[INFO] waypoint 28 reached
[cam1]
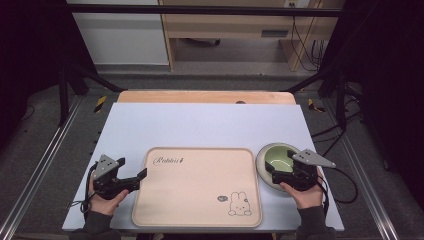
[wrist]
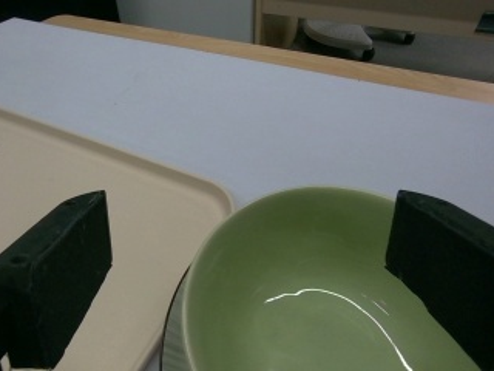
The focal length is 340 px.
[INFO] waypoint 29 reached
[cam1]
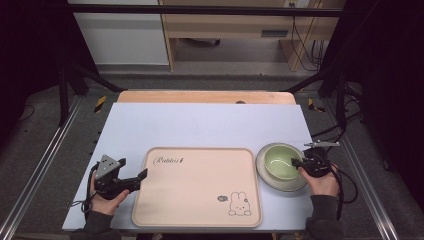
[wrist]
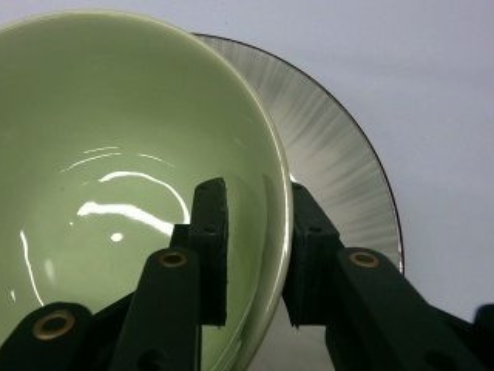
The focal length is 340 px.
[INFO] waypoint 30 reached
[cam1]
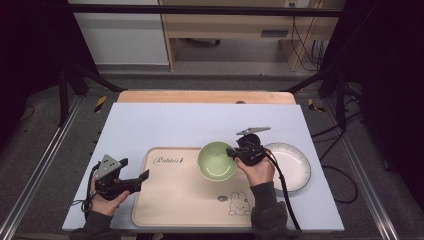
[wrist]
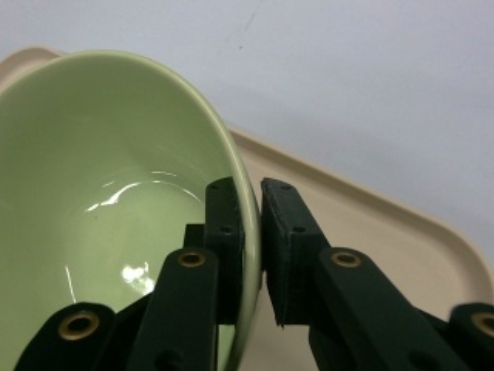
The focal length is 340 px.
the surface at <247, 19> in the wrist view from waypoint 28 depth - 136.6 centimeters
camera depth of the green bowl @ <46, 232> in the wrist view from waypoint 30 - 12.0 centimeters
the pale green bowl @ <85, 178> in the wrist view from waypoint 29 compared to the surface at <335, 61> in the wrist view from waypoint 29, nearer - the pale green bowl @ <85, 178> in the wrist view from waypoint 29
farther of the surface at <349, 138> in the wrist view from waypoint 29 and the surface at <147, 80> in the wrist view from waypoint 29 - the surface at <349, 138> in the wrist view from waypoint 29
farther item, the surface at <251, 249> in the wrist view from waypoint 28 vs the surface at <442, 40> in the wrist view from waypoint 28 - the surface at <442, 40> in the wrist view from waypoint 28
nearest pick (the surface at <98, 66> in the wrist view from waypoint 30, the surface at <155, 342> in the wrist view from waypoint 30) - the surface at <155, 342> in the wrist view from waypoint 30
